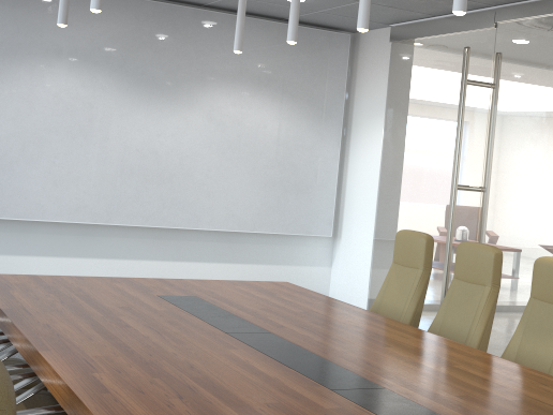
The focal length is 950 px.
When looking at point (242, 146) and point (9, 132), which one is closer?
point (9, 132)

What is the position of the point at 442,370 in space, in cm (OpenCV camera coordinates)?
(79, 77, 450)

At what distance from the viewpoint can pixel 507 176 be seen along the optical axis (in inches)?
341

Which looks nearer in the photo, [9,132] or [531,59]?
[531,59]

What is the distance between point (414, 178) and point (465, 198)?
0.99 metres

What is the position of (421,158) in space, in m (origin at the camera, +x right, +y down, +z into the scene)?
(1.55, -0.52, 10.02)

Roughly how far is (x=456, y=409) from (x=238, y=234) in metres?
7.62

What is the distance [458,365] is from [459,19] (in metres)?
5.61

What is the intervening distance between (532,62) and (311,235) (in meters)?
3.92

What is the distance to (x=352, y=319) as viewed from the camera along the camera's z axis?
5844 millimetres

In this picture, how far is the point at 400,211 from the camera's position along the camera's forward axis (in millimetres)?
10356

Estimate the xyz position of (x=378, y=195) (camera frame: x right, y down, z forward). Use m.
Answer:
(1.17, -0.13, 10.81)

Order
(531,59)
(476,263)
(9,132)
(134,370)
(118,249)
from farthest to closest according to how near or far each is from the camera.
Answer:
1. (118,249)
2. (9,132)
3. (531,59)
4. (476,263)
5. (134,370)

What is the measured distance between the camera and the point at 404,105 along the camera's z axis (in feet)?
34.2

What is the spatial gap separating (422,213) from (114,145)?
3391 mm

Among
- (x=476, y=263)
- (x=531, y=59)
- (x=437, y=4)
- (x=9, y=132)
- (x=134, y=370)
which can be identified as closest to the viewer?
(x=134, y=370)

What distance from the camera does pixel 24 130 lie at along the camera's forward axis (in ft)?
32.9

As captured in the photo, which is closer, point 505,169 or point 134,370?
point 134,370

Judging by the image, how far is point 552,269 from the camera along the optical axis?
541cm

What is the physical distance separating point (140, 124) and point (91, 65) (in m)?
0.82

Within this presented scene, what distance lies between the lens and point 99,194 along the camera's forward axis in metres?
10.4

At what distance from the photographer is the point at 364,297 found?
36.2ft

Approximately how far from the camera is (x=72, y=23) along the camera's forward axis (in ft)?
33.2
